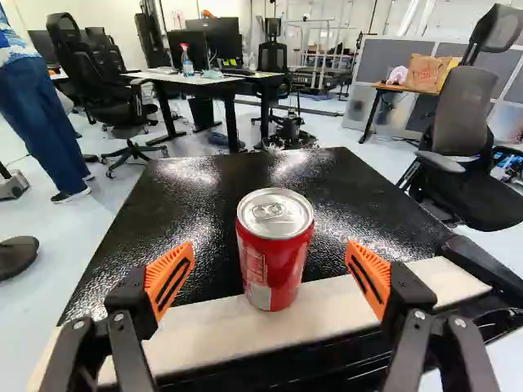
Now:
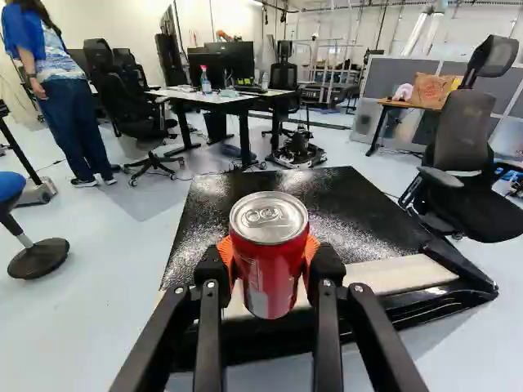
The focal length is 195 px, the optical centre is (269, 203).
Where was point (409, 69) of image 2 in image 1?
[404, 50]
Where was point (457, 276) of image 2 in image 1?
[489, 287]
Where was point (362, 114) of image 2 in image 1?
[355, 100]
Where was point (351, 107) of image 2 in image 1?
[344, 94]
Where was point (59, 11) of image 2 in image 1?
out of view
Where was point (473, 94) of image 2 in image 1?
[475, 71]
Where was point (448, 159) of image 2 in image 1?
[446, 143]
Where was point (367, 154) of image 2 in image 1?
[360, 141]
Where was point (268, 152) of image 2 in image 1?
[257, 140]
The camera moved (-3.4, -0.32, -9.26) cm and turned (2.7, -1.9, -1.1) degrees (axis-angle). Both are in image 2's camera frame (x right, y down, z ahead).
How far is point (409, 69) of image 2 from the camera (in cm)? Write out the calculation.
Same point in image 1: (404, 50)
Lens distortion: small
Without the rotation = (404, 50) rotated by (-2.7, 1.9, 1.1) degrees = (412, 64)
Shift in y = 64 - 69 = -5 px, too small to triangulate
Depth by eye: about 252.1 cm
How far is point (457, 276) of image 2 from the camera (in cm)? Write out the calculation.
Same point in image 1: (489, 287)
Lens distortion: too large to triangulate
Depth by eye: about 28.6 cm
